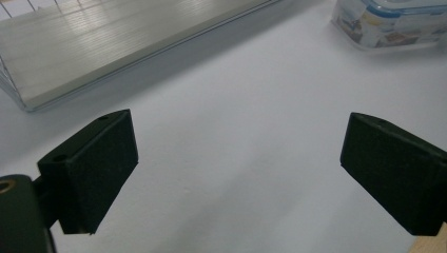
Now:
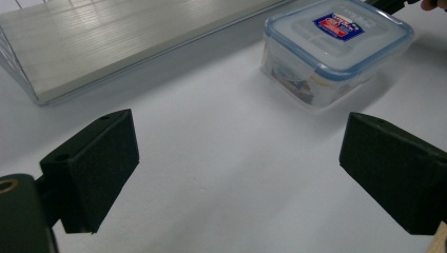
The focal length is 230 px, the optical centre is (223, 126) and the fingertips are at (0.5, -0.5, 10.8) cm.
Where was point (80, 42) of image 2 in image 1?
[68, 48]
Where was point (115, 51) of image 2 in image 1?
[103, 55]
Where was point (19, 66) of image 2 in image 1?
[7, 74]
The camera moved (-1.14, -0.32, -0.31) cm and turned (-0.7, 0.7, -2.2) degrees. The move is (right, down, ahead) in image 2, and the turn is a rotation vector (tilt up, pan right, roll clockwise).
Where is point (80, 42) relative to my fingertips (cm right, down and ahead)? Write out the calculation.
Same point in image 1: (68, 48)
Lens distortion: small
Corrected for the turn = (68, 48) rotated by (0.7, -0.7, 2.2) degrees = (66, 38)
Disparity in x = 66 - 80 = -14 px
Pixels from centre = 66 - 223 = -157 px
Depth = (focal length * move right - pixels from centre * move ahead) / disparity = (230 * (-1.14) - (-157) * (-0.31)) / (-14) = (-262.2 - 48.67) / (-14) = -310.87 / (-14) = 22.2 cm
Right of the camera: about -14.0 cm
Down from the camera: about -8.2 cm
Offset = (right, down, depth) - fingertips = (-14.0, -8.2, 22.2) - (0.5, -0.5, 10.8) = (-14.5, -7.7, 11.4) cm
Would the fingertips close on that exact spot? no
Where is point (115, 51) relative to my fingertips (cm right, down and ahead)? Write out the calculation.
Same point in image 1: (103, 55)
Lens distortion: small
Corrected for the turn = (103, 55) rotated by (0.7, -0.7, 2.2) degrees = (102, 47)
Disparity in x = 102 - 115 = -13 px
Pixels from centre = 102 - 223 = -121 px
Depth = (focal length * move right - pixels from centre * move ahead) / disparity = (230 * (-1.14) - (-121) * (-0.31)) / (-13) = (-262.2 - 37.51) / (-13) = -299.71 / (-13) = 23.1 cm
Right of the camera: about -11.0 cm
Down from the camera: about -7.7 cm
Offset = (right, down, depth) - fingertips = (-11.0, -7.7, 23.1) - (0.5, -0.5, 10.8) = (-11.5, -7.2, 12.3) cm
Would the fingertips close on that exact spot? no
